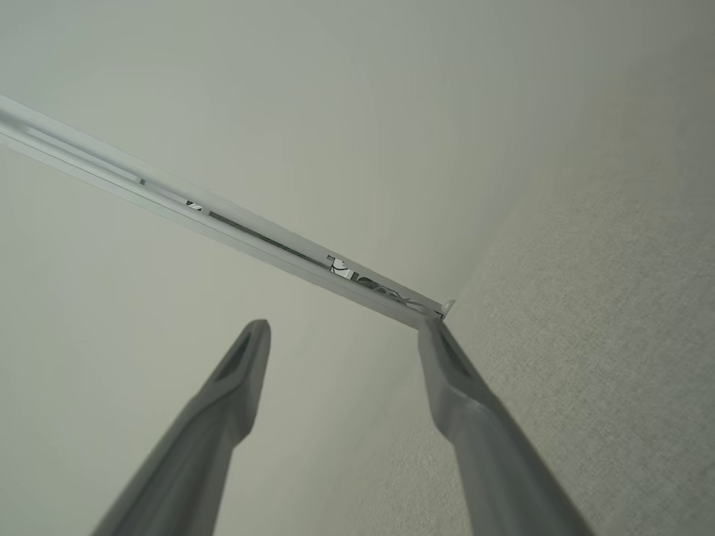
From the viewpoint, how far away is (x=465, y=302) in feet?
1.391

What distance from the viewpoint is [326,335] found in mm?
745

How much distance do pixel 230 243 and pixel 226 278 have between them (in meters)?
0.069

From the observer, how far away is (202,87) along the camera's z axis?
0.624 metres

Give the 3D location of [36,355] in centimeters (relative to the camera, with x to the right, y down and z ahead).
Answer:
(-66.2, 17.8, 70.0)

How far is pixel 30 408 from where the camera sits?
72.4cm

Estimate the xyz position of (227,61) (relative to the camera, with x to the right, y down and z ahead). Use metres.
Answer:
(-0.216, -0.341, 0.617)

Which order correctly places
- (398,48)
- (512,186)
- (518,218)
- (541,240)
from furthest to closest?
(512,186) → (398,48) → (518,218) → (541,240)

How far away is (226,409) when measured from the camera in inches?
2.92

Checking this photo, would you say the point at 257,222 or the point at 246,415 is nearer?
the point at 246,415

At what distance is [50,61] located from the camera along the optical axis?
592mm

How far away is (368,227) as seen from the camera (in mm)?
705

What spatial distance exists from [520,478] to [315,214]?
658 millimetres

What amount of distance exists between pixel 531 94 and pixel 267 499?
1.002 meters

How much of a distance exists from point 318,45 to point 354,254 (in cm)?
35.5

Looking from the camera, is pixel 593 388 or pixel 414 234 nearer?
pixel 593 388

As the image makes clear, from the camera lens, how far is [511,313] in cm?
32.7

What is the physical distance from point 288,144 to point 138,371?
1.805ft

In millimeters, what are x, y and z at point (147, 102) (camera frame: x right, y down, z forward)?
(-357, -282, 623)

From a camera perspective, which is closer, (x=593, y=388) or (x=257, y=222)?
(x=593, y=388)

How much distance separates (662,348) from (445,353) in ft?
0.567

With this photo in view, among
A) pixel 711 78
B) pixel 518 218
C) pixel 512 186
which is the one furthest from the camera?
pixel 512 186

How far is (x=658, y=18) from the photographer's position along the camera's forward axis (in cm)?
63.3
